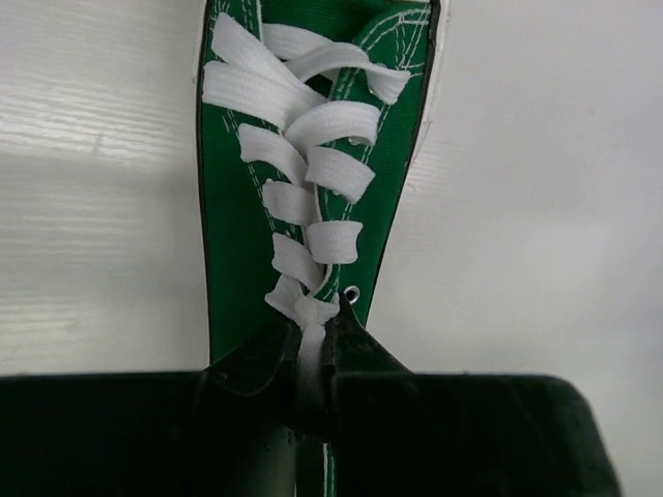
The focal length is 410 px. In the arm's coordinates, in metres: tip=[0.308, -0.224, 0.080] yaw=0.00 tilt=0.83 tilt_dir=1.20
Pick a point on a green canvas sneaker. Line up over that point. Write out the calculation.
Green canvas sneaker: at (323, 204)
Spot straight below the gripper: (275, 269)
Error right in the image: about -0.005 m, after correcting for the viewing angle (in raw pixels, the point is right of the landing spot)
Error up in the image: about 0.034 m
Image right, in the arm's axes = (cos(yaw), sin(yaw)) = (cos(0.00), sin(0.00)) = (1.000, 0.000)
Image up, in the arm's axes = (-sin(yaw), cos(yaw)) = (0.000, 1.000)
Move = error right * image right + error up * image up = -0.005 * (1.000, 0.000) + 0.034 * (0.000, 1.000) = (-0.005, 0.034) m
Target = tip + move = (0.308, -0.224) + (-0.005, 0.034) = (0.303, -0.190) m
Length of the move = sqrt((-0.005)^2 + 0.034^2) = 0.034 m
Lined up to begin with (within 0.02 m)? 0.034 >= 0.02, so no
